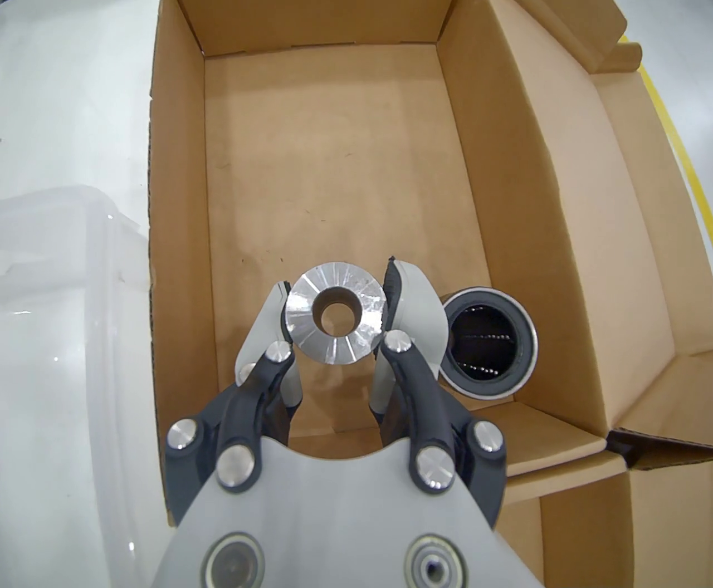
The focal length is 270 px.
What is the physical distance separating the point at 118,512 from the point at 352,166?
22.5 cm

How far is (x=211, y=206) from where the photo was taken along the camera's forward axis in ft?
0.639

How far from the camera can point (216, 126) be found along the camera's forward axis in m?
0.205

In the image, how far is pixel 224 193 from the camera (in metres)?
0.197

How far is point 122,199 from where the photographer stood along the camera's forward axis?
0.649 ft

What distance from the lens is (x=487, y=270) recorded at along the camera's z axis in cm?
19.9

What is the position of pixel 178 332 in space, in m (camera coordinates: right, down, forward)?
(-0.089, 0.026, 0.137)

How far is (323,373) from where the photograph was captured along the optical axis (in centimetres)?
18.2

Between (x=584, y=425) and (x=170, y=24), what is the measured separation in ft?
1.140

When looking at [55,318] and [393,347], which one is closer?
[393,347]

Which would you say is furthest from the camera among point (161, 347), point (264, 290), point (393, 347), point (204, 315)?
point (264, 290)

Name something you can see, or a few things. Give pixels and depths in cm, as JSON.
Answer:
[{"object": "cylindrical bearing", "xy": [489, 348], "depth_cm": 13.4}, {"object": "silver metal disc", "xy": [335, 319], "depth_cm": 18.2}]

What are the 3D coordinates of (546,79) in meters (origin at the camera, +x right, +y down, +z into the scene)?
(0.139, -0.142, 0.171)

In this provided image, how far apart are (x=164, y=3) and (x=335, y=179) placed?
6.13 inches

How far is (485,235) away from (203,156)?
0.220 meters

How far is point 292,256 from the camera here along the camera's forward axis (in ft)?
0.634

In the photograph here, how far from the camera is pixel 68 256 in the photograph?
14.2cm

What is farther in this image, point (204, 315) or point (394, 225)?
point (394, 225)
